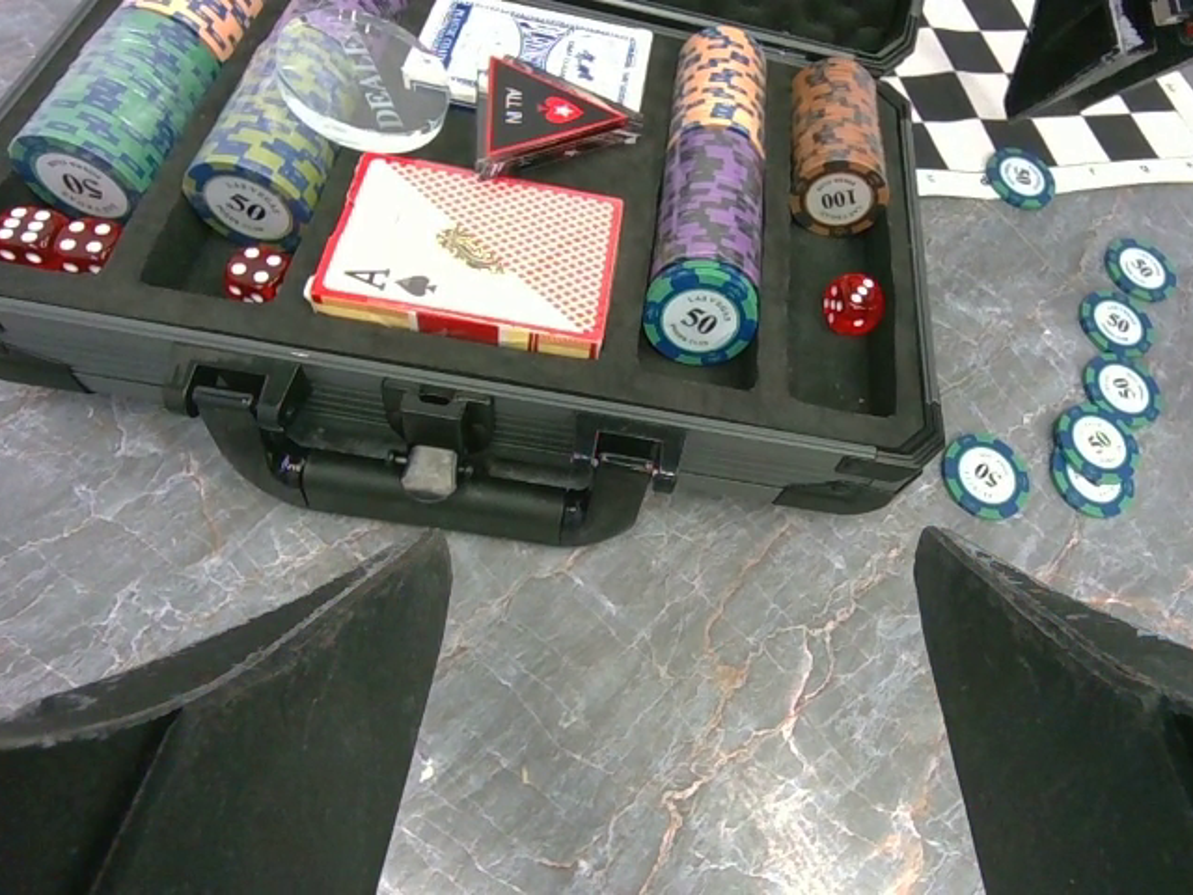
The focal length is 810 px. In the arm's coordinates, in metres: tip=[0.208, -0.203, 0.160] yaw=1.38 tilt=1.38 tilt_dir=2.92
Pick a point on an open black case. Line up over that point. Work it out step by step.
Open black case: pixel (114, 345)
Going straight down, the gripper lands at: (605, 706)
Error right in the image ≈ -0.160 m
Error up in the image ≈ 0.090 m
Image right, in the arm's axes = (cos(yaw), sin(yaw)) = (cos(1.38), sin(1.38)) = (0.190, 0.982)
Image up, in the arm's axes = (-sin(yaw), cos(yaw)) = (-0.982, 0.190)
Move = error right × image right + error up × image up = -0.160 × (0.190, 0.982) + 0.090 × (-0.982, 0.190) = (-0.119, -0.140) m
New position = tip + move = (0.208, -0.203) + (-0.119, -0.140) = (0.089, -0.343) m
Distance to move = √((-0.119)² + (-0.140)²) = 0.184 m
Lined up already (within 0.02 m)? 0.184 ≥ 0.02, so no
